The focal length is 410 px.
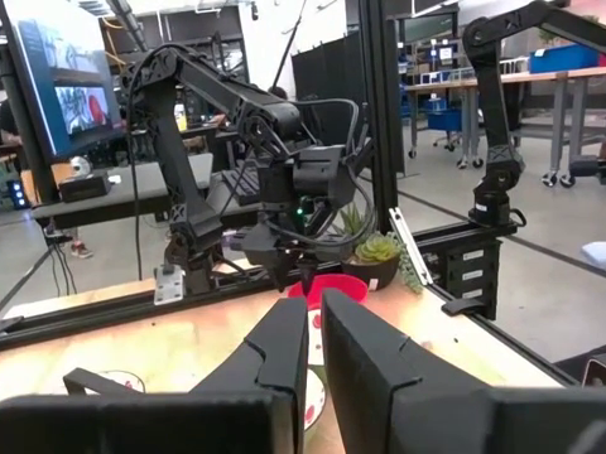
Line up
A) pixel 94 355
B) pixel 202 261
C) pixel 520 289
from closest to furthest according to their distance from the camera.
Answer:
pixel 94 355, pixel 202 261, pixel 520 289

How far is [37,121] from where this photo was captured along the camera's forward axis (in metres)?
0.887

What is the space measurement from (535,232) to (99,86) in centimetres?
282.7

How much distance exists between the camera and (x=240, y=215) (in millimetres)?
1042

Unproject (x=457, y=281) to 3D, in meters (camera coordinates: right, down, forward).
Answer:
(0.303, 0.109, 0.832)

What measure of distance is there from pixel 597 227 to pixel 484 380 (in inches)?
117.07

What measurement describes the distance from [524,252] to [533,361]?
2426mm

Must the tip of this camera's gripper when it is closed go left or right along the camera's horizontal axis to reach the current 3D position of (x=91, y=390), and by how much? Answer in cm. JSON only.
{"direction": "left", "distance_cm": 13.2}

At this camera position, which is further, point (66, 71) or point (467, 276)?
point (66, 71)

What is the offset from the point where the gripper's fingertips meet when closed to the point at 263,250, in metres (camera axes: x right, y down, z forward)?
(-0.054, 0.010, 0.416)

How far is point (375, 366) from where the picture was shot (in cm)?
6.6

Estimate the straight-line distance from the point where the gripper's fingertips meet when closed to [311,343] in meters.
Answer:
0.422

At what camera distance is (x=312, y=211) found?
1.794ft

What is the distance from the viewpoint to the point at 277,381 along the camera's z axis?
6.0 cm

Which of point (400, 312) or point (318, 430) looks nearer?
point (318, 430)

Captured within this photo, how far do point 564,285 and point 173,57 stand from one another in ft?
7.656

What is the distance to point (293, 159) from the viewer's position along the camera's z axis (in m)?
0.523

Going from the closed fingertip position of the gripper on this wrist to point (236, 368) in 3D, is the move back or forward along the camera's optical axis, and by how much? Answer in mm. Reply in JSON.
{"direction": "back", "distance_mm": 46}

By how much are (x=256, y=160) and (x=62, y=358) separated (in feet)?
1.378

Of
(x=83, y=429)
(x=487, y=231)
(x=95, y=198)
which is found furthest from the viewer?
(x=95, y=198)

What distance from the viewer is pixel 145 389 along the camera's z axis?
504mm

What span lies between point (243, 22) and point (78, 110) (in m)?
4.294

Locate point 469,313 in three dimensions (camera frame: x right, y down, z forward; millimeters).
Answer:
(234, 123, 598)

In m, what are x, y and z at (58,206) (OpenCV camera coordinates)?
(-0.618, -0.053, 0.981)

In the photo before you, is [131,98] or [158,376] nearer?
[158,376]

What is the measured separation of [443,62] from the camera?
5072 mm

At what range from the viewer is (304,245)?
0.556 metres
